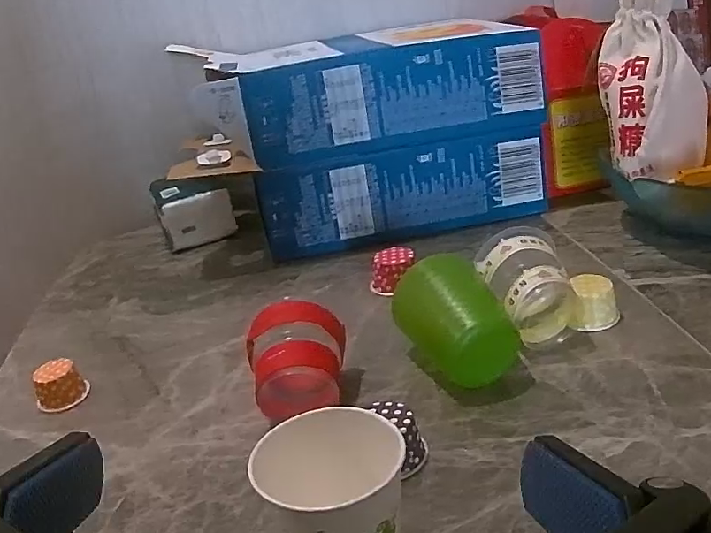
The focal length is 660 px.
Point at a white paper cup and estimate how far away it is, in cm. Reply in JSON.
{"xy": [328, 466], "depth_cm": 31.2}
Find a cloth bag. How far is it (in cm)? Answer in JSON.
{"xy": [653, 87], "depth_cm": 52.7}
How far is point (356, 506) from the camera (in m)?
0.261
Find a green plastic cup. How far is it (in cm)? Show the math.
Position in the image: (446, 310)
Edge pixels: (413, 266), (496, 378)
Size in pixels = √((496 − 413)² + (378 − 266)²) = 139 px
True size ≈ 9.9 cm
Depth = focal length × true size / size in pixels = 660 × 9.9 / 139 = 47.0 cm
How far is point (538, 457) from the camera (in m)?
0.123
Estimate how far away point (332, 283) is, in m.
0.637
